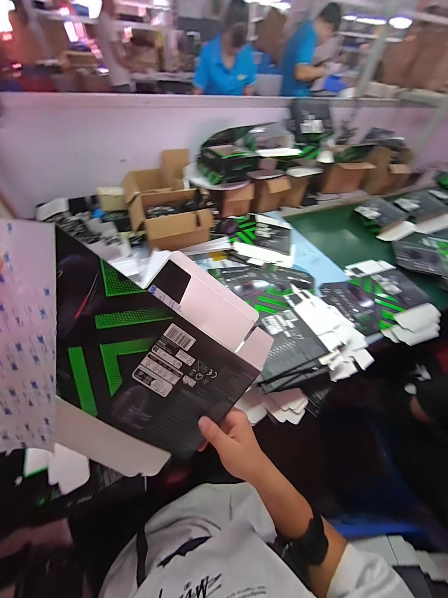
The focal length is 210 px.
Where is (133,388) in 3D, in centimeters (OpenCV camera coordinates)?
(-12.4, 12.2, 29.2)

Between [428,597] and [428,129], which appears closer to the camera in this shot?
[428,597]

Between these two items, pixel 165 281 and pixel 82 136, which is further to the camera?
pixel 82 136

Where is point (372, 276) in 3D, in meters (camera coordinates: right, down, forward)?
(0.583, -0.086, 0.838)

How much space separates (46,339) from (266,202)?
1026 mm

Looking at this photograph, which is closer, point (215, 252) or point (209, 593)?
point (209, 593)

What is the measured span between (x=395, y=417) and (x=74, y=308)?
111.7cm

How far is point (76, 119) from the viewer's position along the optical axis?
782 millimetres

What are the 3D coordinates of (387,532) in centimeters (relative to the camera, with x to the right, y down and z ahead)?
(50.8, 72.6, 66.5)

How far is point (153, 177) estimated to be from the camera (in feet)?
2.944

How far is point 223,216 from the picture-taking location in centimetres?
98.5

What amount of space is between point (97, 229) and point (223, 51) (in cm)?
176.7

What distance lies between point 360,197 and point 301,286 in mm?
967

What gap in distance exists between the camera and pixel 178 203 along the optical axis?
0.783 m

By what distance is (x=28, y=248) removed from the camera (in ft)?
0.805

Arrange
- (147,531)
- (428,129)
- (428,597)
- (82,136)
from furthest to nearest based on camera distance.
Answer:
(428,129) > (82,136) > (428,597) > (147,531)

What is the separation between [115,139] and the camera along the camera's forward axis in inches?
34.78

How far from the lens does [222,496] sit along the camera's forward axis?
20.12 inches

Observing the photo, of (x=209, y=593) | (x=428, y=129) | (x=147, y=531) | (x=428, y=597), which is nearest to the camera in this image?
(x=209, y=593)

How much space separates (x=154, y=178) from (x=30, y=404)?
89.9cm

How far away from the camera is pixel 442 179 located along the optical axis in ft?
4.538

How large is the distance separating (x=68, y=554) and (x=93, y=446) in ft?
2.892

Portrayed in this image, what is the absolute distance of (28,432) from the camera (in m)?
0.279
